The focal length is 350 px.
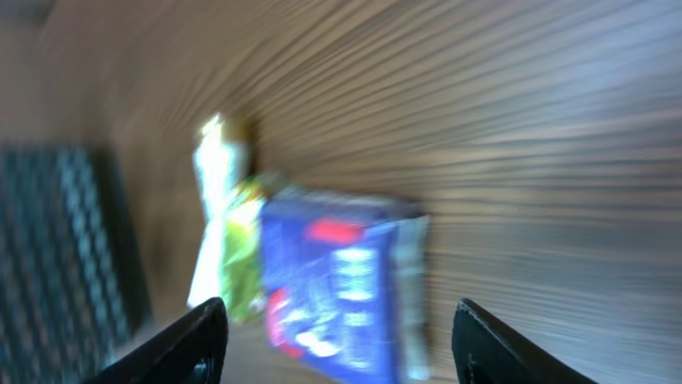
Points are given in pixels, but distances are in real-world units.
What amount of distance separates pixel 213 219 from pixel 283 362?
0.594 ft

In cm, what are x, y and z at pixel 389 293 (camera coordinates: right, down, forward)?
(3.3, 6.5, 21.8)

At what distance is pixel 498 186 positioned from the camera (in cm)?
20.8

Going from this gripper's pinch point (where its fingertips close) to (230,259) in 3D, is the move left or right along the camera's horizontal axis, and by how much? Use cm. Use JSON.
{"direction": "left", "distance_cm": 9.4}

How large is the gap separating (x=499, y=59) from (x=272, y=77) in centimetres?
19.3

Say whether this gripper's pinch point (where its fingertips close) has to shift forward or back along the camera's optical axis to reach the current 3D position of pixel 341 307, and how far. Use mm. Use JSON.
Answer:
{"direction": "forward", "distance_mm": 134}

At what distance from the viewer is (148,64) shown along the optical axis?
45.2 cm

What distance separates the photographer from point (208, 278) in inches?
14.33

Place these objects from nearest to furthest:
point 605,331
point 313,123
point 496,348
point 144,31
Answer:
point 496,348 → point 605,331 → point 313,123 → point 144,31

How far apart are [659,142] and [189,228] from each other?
18.44 inches

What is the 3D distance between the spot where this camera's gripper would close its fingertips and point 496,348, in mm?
41

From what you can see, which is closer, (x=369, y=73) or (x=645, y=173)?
(x=645, y=173)

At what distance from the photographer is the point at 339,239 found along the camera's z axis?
22.0 centimetres

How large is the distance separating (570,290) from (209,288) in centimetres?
32.6

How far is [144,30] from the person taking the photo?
1.451 feet

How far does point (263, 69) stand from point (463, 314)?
288 mm

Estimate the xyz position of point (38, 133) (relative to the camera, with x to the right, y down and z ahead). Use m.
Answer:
(-0.761, -0.144, 0.871)

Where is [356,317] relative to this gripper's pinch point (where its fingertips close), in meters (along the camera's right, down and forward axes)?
(0.012, 0.047, 0.128)

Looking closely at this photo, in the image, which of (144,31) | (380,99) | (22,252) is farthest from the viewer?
(22,252)

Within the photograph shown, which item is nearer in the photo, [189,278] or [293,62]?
[293,62]

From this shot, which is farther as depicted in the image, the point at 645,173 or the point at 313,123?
the point at 313,123

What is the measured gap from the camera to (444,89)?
0.218 meters

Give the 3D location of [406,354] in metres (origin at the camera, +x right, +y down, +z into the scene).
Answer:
(0.046, 0.111, 0.232)

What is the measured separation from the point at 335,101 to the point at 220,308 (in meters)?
0.210

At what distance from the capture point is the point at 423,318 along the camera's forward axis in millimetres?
258

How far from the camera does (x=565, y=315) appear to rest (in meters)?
0.198

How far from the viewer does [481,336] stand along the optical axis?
3.00 inches
